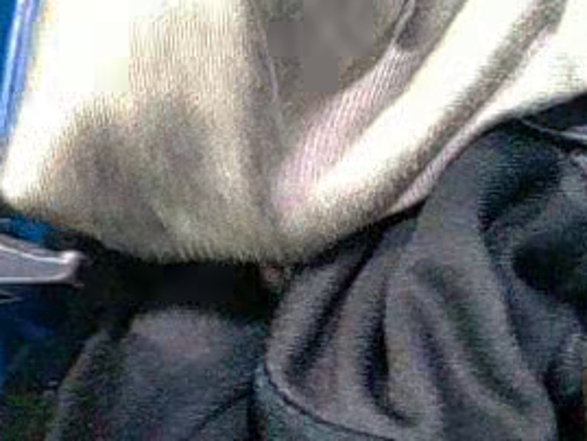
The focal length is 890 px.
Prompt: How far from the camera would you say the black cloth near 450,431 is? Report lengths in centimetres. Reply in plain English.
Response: Depth: 8.0 centimeters.

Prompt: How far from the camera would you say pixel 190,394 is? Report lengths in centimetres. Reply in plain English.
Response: Depth: 8.8 centimeters.

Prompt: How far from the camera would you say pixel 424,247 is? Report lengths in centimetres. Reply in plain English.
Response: Depth: 9.6 centimeters.

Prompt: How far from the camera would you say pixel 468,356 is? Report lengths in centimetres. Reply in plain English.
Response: Depth: 8.4 centimeters.

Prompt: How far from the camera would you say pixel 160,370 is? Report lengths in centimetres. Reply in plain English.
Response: Depth: 9.0 centimeters.

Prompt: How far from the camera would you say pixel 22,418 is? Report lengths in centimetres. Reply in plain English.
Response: Depth: 8.0 centimeters.

